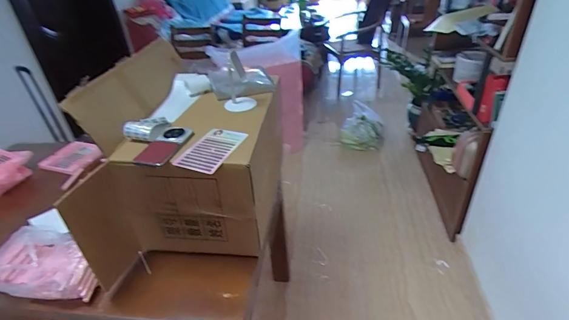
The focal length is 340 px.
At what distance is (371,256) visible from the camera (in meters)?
1.964

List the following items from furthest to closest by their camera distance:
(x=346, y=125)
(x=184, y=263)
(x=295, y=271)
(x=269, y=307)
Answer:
(x=346, y=125) > (x=295, y=271) > (x=269, y=307) > (x=184, y=263)

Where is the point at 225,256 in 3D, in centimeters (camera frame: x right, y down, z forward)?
(-16.6, 27.3, 96.1)

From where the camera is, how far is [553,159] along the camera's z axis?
1.494m

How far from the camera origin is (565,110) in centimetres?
139.5

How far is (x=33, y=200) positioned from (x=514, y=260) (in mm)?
2186

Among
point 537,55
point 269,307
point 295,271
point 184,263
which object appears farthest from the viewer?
point 295,271

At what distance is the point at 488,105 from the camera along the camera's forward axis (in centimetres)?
156.7

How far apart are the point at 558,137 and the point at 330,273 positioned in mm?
1235

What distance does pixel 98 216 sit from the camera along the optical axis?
0.910 m

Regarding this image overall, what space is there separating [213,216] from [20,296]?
0.520m

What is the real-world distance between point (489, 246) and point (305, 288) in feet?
3.221

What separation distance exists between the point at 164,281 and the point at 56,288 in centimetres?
25.0

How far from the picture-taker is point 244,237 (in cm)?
90.9

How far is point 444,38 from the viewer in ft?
7.475

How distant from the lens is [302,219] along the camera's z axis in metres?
2.139

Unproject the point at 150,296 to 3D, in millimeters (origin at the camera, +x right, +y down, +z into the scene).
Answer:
(-345, 350, 870)

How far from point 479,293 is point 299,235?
963 mm

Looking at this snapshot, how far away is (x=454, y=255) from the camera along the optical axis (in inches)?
73.94

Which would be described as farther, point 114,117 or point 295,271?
point 295,271

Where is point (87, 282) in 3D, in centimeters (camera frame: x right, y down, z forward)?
(-50.2, 31.1, 86.3)

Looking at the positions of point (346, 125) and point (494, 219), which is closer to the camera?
point (494, 219)

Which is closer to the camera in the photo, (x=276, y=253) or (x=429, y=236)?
(x=276, y=253)
